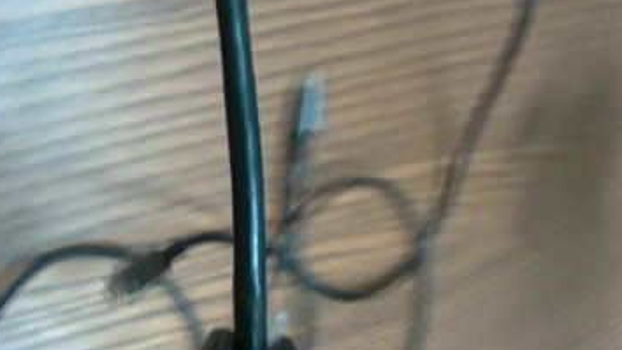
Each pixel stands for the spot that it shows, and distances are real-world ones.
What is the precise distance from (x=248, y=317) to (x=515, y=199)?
0.330 meters

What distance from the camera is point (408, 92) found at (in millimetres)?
312

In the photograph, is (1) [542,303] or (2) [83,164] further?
(1) [542,303]

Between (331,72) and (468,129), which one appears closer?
(331,72)

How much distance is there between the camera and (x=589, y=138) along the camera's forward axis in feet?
1.417

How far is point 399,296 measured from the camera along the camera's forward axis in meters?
0.330

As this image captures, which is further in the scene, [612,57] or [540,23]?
[612,57]

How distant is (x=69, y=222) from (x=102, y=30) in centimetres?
7.4

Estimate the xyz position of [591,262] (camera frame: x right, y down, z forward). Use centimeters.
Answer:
(21.4, 6.7, 45.9)

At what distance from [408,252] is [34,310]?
0.200 meters

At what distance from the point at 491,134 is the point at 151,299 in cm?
23.0

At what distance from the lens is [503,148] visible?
370 millimetres

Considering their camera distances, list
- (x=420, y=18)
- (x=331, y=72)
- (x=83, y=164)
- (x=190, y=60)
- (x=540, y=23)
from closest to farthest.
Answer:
(x=83, y=164) < (x=190, y=60) < (x=331, y=72) < (x=420, y=18) < (x=540, y=23)

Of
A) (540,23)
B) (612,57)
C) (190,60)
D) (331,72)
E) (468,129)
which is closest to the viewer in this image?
(190,60)

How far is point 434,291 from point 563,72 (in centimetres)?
17.7

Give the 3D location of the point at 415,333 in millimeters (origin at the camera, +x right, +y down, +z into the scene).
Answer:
(60, 92, 343)

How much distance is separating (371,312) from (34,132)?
0.657 ft

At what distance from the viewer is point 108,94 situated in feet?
0.696

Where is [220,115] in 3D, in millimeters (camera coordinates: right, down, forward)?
(-40, -26, 244)

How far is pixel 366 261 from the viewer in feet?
1.016

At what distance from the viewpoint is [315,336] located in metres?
0.295

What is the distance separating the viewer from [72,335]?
0.713ft

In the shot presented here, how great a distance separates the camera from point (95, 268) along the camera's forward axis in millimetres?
219
